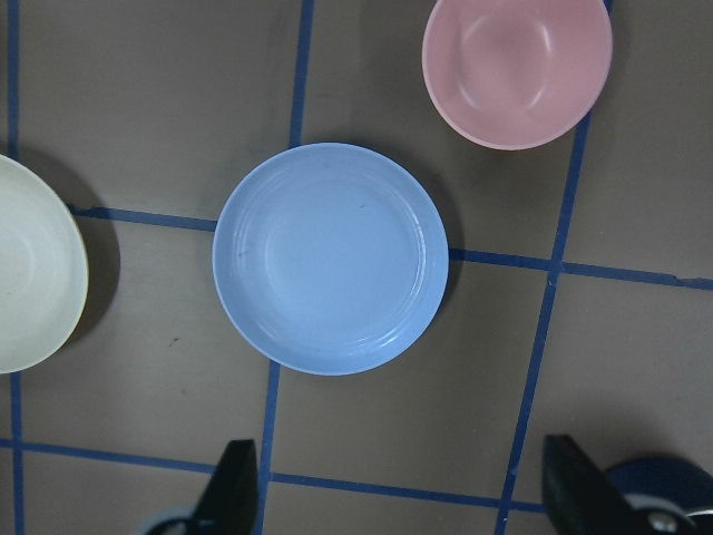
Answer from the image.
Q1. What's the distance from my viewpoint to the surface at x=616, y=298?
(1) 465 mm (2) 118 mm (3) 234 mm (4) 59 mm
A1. (1)

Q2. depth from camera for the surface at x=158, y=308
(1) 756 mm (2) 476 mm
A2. (2)

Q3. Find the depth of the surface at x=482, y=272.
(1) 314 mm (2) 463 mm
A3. (2)

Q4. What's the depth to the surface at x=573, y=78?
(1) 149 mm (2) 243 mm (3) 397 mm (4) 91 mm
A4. (3)

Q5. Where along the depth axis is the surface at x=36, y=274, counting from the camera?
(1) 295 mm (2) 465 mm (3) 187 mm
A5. (2)

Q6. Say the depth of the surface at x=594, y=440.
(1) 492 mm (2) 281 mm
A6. (1)

